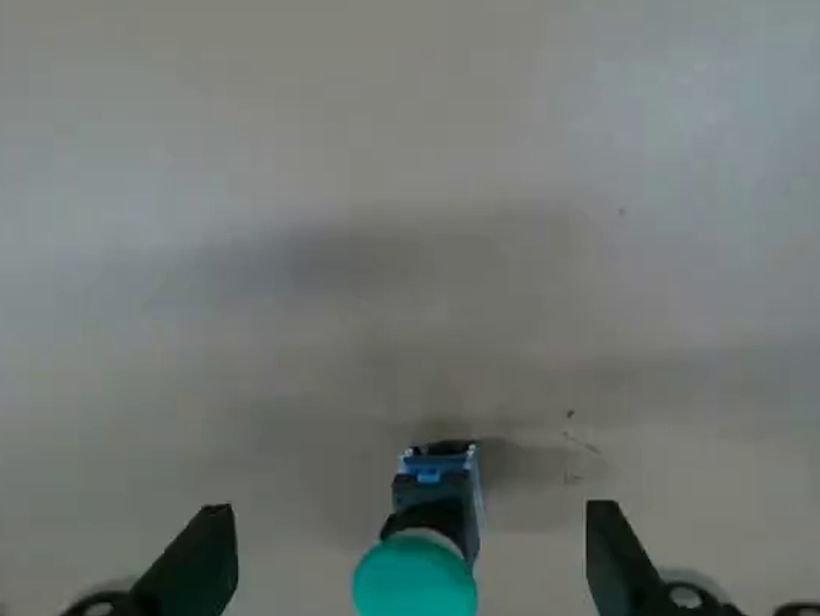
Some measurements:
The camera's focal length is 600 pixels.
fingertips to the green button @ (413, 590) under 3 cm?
No.
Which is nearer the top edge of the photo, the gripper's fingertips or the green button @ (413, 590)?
The gripper's fingertips.
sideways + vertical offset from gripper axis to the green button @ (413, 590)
Left by 0.2 cm, down by 3.6 cm.
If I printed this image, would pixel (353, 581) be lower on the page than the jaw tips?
Yes.
